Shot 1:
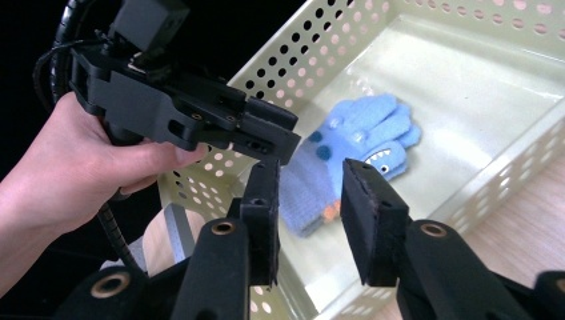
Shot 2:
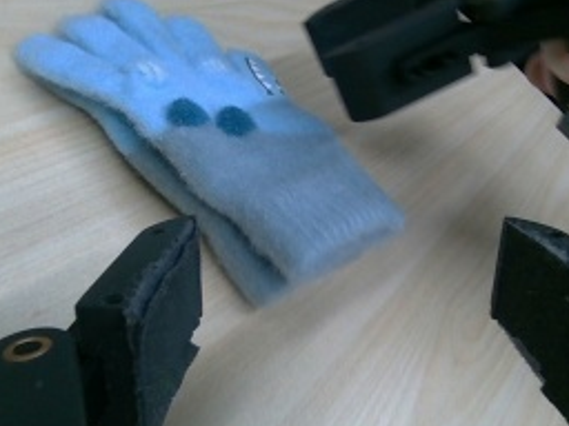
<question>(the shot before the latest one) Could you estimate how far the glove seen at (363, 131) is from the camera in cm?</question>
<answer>23.4</answer>
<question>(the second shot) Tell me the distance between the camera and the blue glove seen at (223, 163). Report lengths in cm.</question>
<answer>15.4</answer>
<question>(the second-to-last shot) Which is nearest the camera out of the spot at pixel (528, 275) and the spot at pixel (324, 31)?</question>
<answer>spot at pixel (528, 275)</answer>
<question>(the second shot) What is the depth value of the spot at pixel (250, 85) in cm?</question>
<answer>18.9</answer>
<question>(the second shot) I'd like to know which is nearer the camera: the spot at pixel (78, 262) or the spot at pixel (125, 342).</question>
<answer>spot at pixel (125, 342)</answer>
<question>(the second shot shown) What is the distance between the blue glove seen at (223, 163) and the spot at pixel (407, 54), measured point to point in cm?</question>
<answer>6.4</answer>
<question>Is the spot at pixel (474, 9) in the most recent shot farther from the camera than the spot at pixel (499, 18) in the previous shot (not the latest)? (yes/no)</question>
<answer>no</answer>
